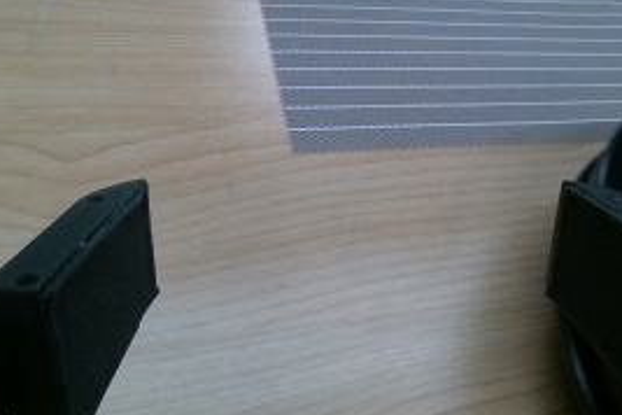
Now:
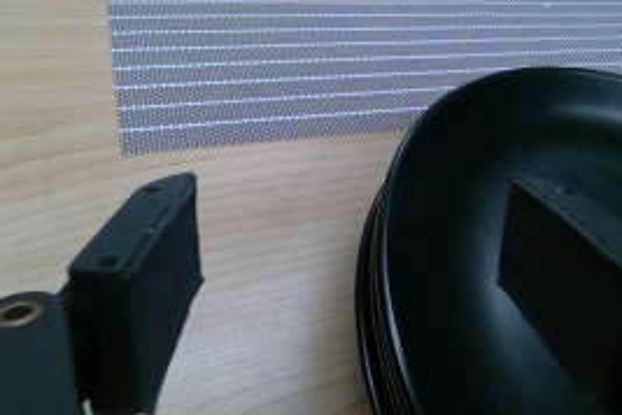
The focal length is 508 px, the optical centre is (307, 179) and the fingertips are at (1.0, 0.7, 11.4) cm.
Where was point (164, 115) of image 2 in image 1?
[327, 117]
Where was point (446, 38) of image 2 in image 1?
[591, 51]
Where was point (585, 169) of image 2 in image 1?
out of view
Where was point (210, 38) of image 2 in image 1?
[361, 43]
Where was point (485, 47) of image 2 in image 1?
out of view
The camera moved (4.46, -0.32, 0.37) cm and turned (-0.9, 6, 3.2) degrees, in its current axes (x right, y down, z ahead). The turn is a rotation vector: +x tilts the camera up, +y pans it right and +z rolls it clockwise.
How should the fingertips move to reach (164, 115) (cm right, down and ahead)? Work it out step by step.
Same point in image 1: (327, 117)
Lens distortion: small
With the camera's turn undone = (327, 117) rotated by (0.9, -6, -3.2) degrees = (270, 109)
Parallax in x = 270 − 164 = 106 px
Pixels from centre = 270 − 307 = -37 px
Depth = (focal length × move right − pixels from centre × move ahead) ÷ parallax = (508 × 4.46 − (-37) × 0.37) ÷ 106 = (2265.68 − (-13.69)) ÷ 106 = 2279.37 ÷ 106 = 21.5 cm
Right of the camera = (x − centre x) × depth ÷ focal length = (164 − 307) × 21.5 ÷ 508 = -6.1 cm
Down from the camera = (y − centre y) × depth ÷ focal length = (115 − 179) × 21.5 ÷ 508 = -2.7 cm
Offset = (right, down, depth) − fingertips = (-6.1, -2.7, 21.5) − (1.0, 0.7, 11.4) = (-7.1, -3.4, 10.1) cm
Would closing now pinch that exact spot? no
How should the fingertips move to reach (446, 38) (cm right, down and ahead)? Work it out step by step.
Same point in image 1: (591, 51)
Lens distortion: small
With the camera's turn undone = (591, 51) rotated by (0.9, -6, -3.2) degrees = (519, 36)
Parallax in x = 519 − 446 = 73 px
Pixels from centre = 519 − 307 = 212 px
Depth = (focal length × move right − pixels from centre × move ahead) ÷ parallax = (508 × 4.46 − 212 × 0.37) ÷ 73 = (2265.68 − 78.44) ÷ 73 = 2187.24 ÷ 73 = 30.0 cm
Right of the camera = (x − centre x) × depth ÷ focal length = (446 − 307) × 30.0 ÷ 508 = 8.2 cm
Down from the camera = (y − centre y) × depth ÷ focal length = (38 − 179) × 30.0 ÷ 508 = -8.3 cm
Offset = (right, down, depth) − fingertips = (8.2, -8.3, 30.0) − (1.0, 0.7, 11.4) = (7.2, -9.0, 18.6) cm
Would closing now pinch that exact spot? no
